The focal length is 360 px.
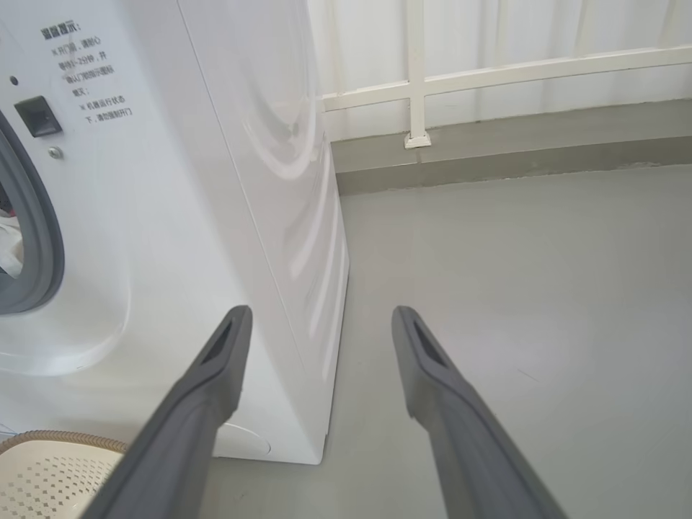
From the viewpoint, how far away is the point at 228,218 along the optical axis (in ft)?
0.780

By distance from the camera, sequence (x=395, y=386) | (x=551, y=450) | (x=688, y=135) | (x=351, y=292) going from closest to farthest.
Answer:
1. (x=551, y=450)
2. (x=395, y=386)
3. (x=351, y=292)
4. (x=688, y=135)

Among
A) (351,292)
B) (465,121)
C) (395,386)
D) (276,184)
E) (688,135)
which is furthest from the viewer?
(465,121)

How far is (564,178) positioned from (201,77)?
1018 millimetres

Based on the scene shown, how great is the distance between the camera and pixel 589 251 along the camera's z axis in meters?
0.748

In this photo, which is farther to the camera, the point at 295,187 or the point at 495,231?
the point at 495,231

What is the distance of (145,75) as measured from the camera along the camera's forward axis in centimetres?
17.0

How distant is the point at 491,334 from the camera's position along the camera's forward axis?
61.3 cm

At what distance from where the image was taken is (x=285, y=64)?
397mm

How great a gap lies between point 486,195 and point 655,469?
70.9 cm

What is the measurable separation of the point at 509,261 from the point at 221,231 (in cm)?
67.4

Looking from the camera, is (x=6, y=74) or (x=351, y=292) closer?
(x=6, y=74)

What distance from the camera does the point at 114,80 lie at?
0.558 feet

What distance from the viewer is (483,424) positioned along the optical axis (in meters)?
0.067

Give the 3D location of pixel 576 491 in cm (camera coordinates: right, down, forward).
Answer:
(26.9, 27.0, 40.6)

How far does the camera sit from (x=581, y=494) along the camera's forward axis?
1.323 feet

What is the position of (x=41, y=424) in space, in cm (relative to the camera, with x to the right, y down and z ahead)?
(-45.5, 24.5, 45.7)

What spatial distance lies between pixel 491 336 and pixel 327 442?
1.067ft

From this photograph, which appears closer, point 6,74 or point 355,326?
point 6,74

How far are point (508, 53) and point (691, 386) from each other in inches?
36.33

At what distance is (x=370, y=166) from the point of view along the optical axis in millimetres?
1094

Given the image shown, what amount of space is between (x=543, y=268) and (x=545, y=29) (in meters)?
0.696

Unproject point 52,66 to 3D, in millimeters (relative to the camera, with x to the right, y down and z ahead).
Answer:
(-148, -98, 167)
